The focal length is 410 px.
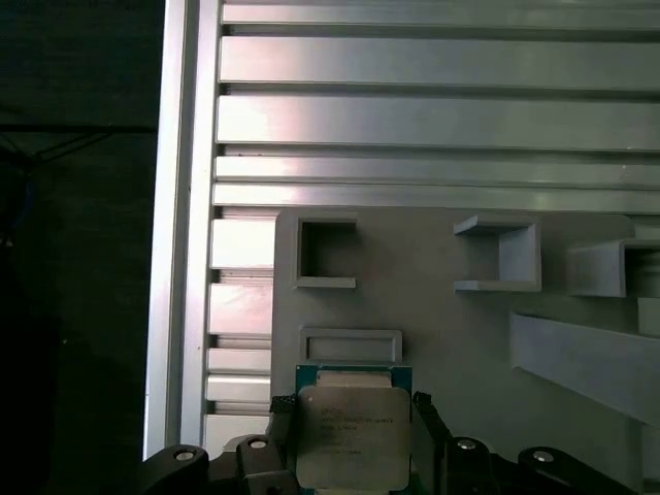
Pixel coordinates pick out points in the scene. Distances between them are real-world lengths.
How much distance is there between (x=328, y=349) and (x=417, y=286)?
0.211 ft

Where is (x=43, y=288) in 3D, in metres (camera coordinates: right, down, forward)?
(-0.769, 0.099, 1.096)

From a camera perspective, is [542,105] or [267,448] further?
[542,105]

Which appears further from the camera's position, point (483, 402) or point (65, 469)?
point (65, 469)

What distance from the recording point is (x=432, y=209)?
250 mm

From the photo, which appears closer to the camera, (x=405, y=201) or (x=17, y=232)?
(x=405, y=201)

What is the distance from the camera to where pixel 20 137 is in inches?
41.04

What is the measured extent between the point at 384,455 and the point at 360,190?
155mm

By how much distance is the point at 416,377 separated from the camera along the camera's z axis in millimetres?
241

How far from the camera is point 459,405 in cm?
23.9

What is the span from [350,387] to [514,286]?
0.341ft

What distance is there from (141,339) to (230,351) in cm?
95.3

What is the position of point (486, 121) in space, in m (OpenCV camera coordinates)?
(0.100, -0.083, 0.258)

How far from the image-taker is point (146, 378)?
25.0cm

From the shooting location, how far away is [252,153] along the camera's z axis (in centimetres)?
26.1

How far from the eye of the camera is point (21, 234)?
1110mm

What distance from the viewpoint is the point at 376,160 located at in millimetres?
258

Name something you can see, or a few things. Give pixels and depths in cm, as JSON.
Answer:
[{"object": "cpu", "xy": [351, 444], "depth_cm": 15.1}]
